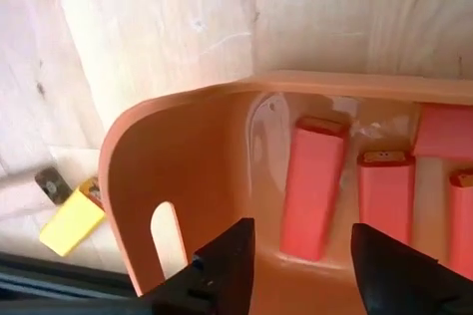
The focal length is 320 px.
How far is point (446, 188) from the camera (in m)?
0.148
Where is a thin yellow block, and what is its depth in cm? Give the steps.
Location: (78, 217)
Opposite edges: (63, 205), (92, 229)
Span in pixels = sqrt((92 - 63)^2 + (229 - 205)^2) = 38 px
Actual span ≈ 2.3 cm
Depth = focal length * actual span / span in pixels = 320 * 2.3 / 38 = 19.4 cm
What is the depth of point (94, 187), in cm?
20.0
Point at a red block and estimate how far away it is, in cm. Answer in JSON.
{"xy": [320, 135], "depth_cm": 14.2}
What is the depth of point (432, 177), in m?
0.148
